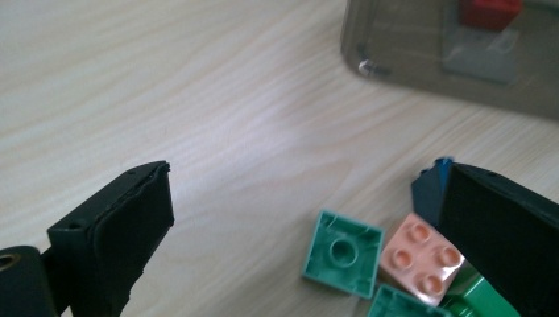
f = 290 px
Measured point to point, the pink block at <423, 258> and the green block at <343, 252> are 4 centimetres apart.
Between point <53, 19> and the green block at <343, 252>, the more distant from the lens is point <53, 19>.
From the viewpoint of this photo, point <53, 116> is 18 centimetres away.
Relative to the camera, point <234, 266> sits at a depth of 15 centimetres.
From where the picture was taken, the pink block at <423, 258> is about 13 centimetres away.
In this photo, of point <390, 215> and point <408, 68>, the more distant one is point <408, 68>.
Point <522, 119> appears at a camera distance of 19 centimetres.
Measured from the camera, point <40, 194> is 16 centimetres away.
